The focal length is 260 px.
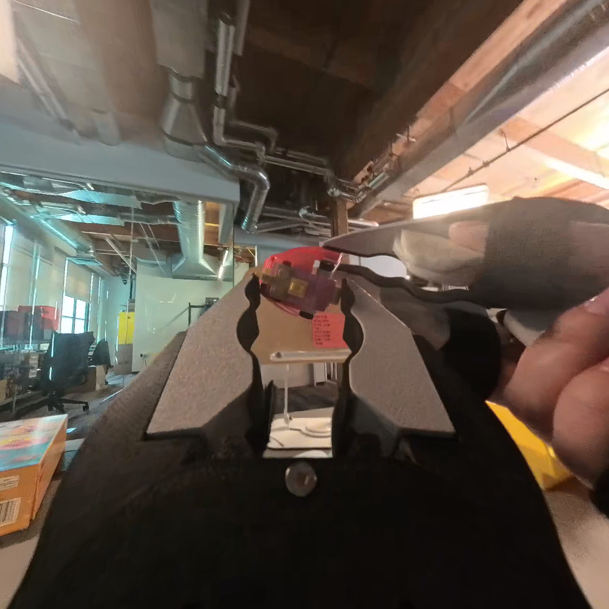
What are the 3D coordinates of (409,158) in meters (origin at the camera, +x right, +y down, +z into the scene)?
(1.139, -1.577, 2.759)

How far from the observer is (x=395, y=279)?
152 mm

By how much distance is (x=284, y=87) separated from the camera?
8.700 feet

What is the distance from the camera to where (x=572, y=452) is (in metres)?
0.071

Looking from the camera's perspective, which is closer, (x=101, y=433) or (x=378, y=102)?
(x=101, y=433)

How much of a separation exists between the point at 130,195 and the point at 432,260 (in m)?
4.103

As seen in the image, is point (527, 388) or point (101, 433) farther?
point (527, 388)

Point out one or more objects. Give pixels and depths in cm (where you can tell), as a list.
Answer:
- pink brick model (296,280): 11.7 cm
- ducts (219,160): 269.5 cm
- ceiling beams (543,138)

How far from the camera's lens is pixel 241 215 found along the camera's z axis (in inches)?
145.61

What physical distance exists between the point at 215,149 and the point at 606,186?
228.09 inches

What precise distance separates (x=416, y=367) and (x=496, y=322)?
0.255 feet

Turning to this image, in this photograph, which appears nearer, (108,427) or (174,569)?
(174,569)

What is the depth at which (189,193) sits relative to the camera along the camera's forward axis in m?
2.775

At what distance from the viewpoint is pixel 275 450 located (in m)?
0.458

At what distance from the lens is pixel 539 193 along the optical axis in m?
4.568

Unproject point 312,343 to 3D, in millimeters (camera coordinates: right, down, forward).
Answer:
(17, 86, 557)

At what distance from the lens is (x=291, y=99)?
109.68 inches

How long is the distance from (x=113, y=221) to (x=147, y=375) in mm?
5091
